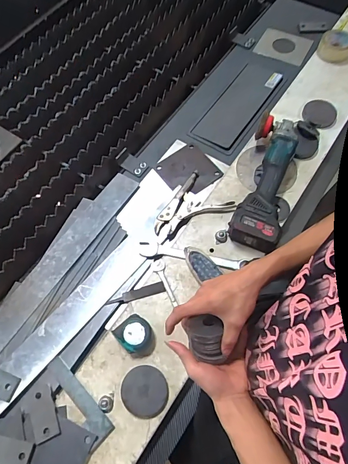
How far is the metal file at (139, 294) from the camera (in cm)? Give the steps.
Edge pixels: (106, 303), (164, 286)
Actual size ≈ 14.7 cm
Apparent size = √((164 − 106)² + (303 − 286)²) = 60 px
Focal length ≈ 330 px
Distance from the camera = focal length × actual size ÷ apparent size = 330 × 14.7 ÷ 60 = 80.8 cm
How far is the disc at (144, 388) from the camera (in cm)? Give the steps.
Edge pixels: (144, 364), (144, 419)
Actual size ≈ 11.6 cm
Apparent size = 419 − 364 = 55 px
Distance from the camera = focal length × actual size ÷ apparent size = 330 × 11.6 ÷ 55 = 69.6 cm
